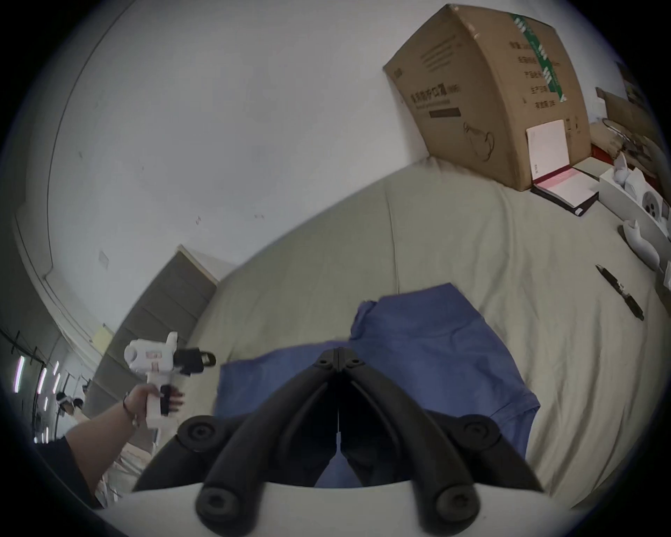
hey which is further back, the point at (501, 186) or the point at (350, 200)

point at (350, 200)

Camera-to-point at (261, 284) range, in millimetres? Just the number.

740

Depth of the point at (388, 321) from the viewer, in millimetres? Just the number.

310

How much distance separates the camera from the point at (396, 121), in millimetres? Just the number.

729

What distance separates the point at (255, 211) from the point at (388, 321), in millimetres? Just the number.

932

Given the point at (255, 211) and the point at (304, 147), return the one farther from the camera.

point at (255, 211)

